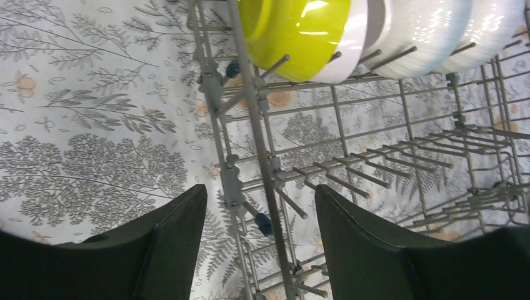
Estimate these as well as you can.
If the wrist turned the camera toward the white bowl at pixel (424, 24), would it be turning right or left?
Right
Panning which way, left or right, would bring the white bowl at pixel (424, 24) through the centre of the view before it exits?
Right
